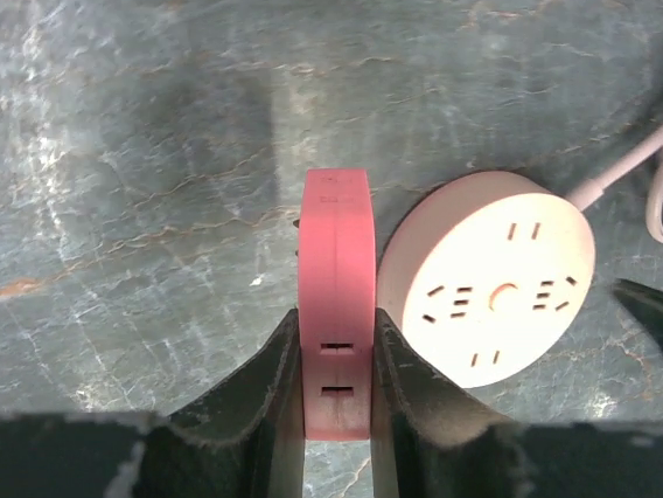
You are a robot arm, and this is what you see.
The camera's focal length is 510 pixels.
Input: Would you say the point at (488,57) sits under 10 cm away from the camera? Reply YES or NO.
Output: NO
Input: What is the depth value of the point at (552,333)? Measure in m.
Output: ~0.246 m
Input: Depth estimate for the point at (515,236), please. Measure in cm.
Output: ~21.0 cm
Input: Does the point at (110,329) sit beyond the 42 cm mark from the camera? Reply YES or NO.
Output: NO
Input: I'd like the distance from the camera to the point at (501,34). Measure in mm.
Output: ~200 mm
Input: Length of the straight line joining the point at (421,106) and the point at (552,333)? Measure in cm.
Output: ~13.0 cm
